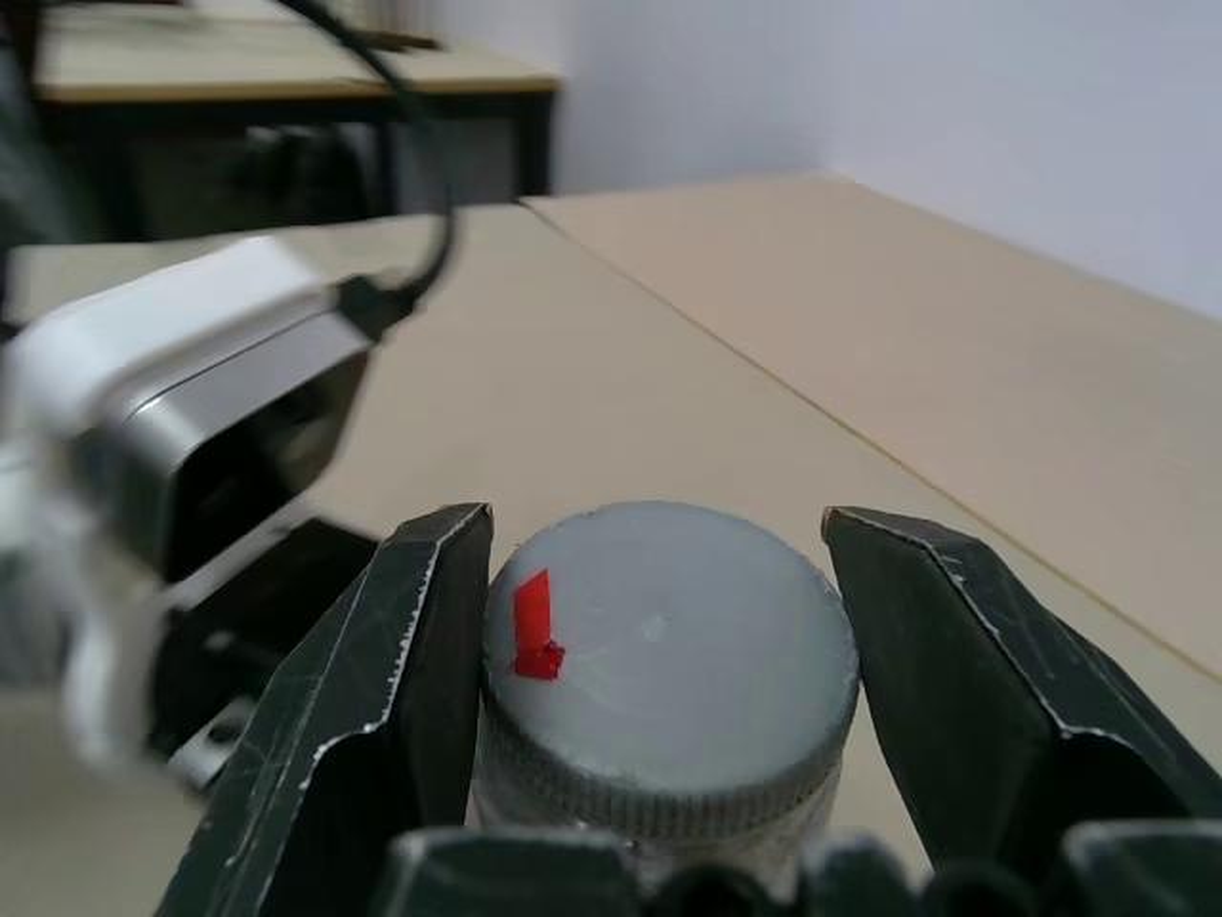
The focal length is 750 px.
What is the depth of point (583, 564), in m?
0.094
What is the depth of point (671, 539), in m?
0.098
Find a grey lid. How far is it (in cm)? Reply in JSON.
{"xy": [657, 661], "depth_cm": 8.3}
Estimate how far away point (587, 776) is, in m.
0.074
